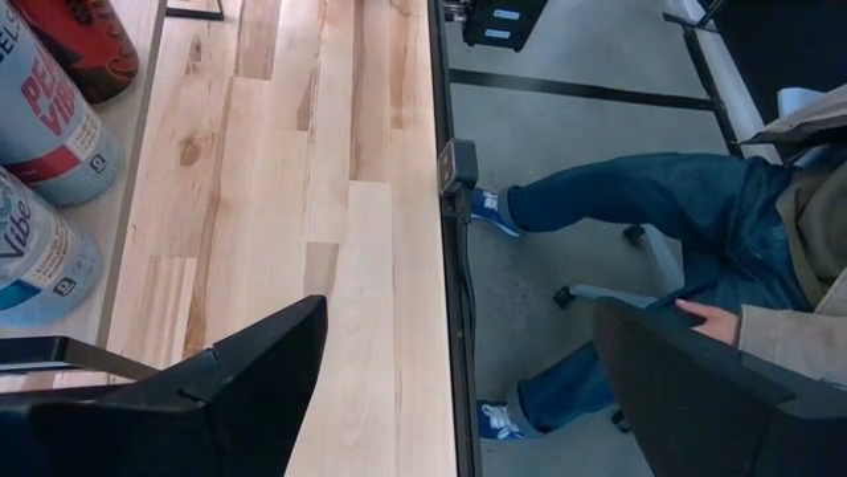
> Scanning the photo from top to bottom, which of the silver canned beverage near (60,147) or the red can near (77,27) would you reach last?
The silver canned beverage
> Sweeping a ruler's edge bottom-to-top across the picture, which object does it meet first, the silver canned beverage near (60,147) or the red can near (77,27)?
The silver canned beverage
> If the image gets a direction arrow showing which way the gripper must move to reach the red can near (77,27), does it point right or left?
Left
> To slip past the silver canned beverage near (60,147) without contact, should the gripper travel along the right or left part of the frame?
Right
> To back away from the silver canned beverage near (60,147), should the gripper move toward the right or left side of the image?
Right
